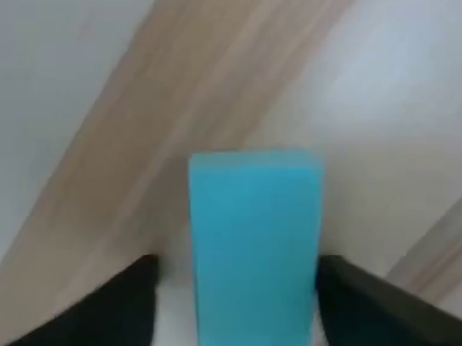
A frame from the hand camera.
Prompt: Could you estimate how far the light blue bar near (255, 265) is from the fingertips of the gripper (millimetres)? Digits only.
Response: 25

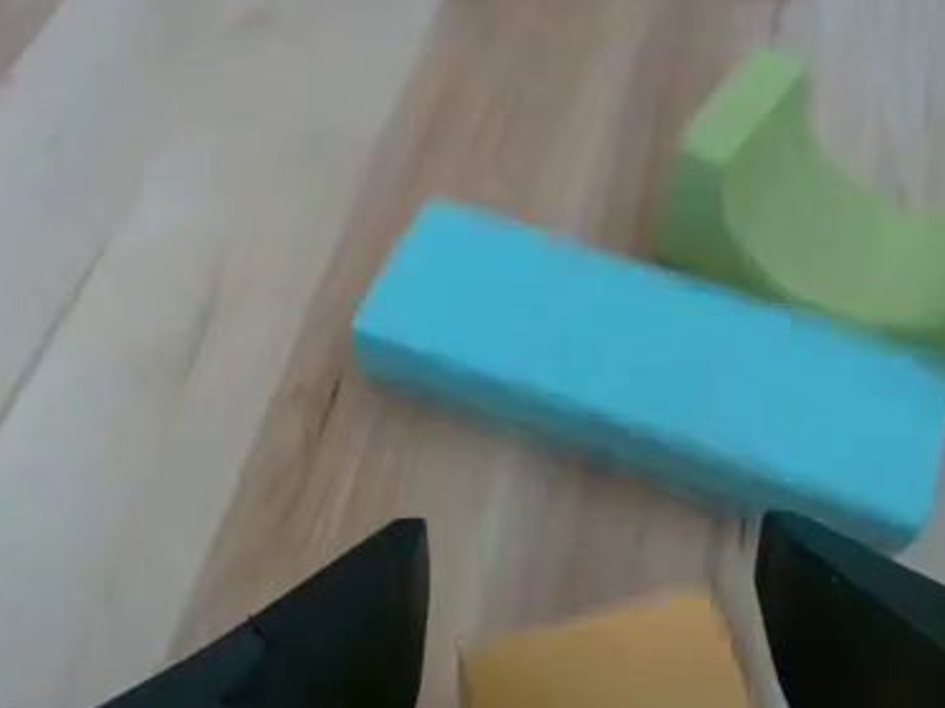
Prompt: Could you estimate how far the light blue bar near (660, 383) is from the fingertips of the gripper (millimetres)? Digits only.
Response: 27

